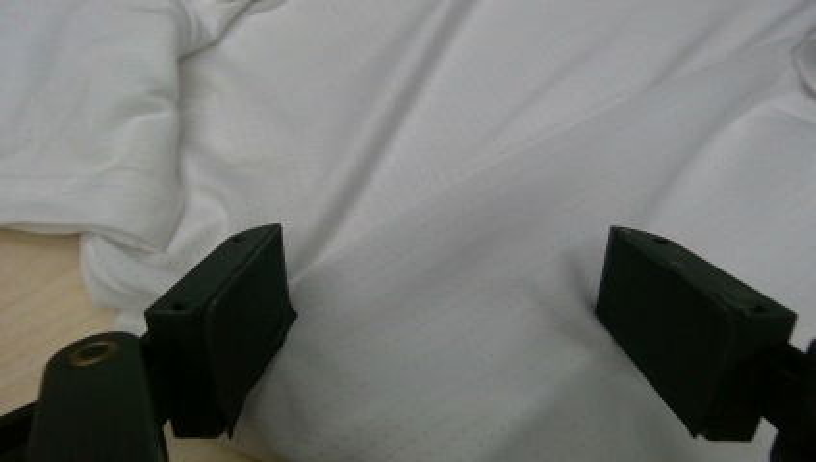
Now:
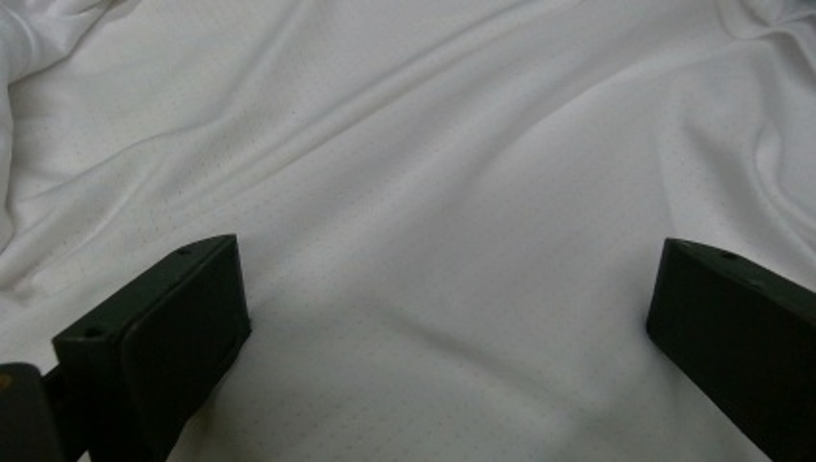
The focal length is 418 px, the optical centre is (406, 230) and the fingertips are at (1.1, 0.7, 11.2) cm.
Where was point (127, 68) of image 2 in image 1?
[273, 57]
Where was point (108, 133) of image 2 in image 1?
[258, 117]
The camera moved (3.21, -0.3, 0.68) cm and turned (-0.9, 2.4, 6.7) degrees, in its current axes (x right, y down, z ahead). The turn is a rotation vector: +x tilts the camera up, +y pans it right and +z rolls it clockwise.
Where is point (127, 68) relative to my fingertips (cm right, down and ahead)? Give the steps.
Same point in image 1: (273, 57)
Lens distortion: small
Without the rotation = (273, 57) rotated by (0.9, -2.4, -6.7) degrees = (232, 65)
Parallax in x = 232 - 127 = 105 px
Pixels from centre = 232 - 406 = -174 px
Depth = (focal length * move right - pixels from centre * move ahead) / parallax = (418 * 3.21 - (-174) * 0.68) / 105 = (1341.78 - (-118.32)) / 105 = 1460.1 / 105 = 13.9 cm
Right of the camera ~ -9.4 cm
Down from the camera ~ -5.5 cm
From the fingertips = (right, down, depth) - fingertips = (-9.4, -5.5, 13.9) - (1.1, 0.7, 11.2) = (-10.5, -6.2, 2.7) cm
Between the fingers? no
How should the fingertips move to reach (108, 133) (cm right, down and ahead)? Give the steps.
Same point in image 1: (258, 117)
Lens distortion: small
Without the rotation = (258, 117) rotated by (0.9, -2.4, -6.7) degrees = (224, 127)
Parallax in x = 224 - 108 = 116 px
Pixels from centre = 224 - 406 = -182 px
Depth = (focal length * move right - pixels from centre * move ahead) / parallax = (418 * 3.21 - (-182) * 0.68) / 116 = (1341.78 - (-123.76)) / 116 = 1465.54 / 116 = 12.6 cm
Right of the camera = (x - centre x) * depth / focal length = (108 - 406) * 12.6 / 418 = -9.0 cm
Down from the camera = (y - centre y) * depth / focal length = (133 - 230) * 12.6 / 418 = -2.9 cm
From the fingertips = (right, down, depth) - fingertips = (-9.0, -2.9, 12.6) - (1.1, 0.7, 11.2) = (-10.1, -3.6, 1.4) cm
Between the fingers? no
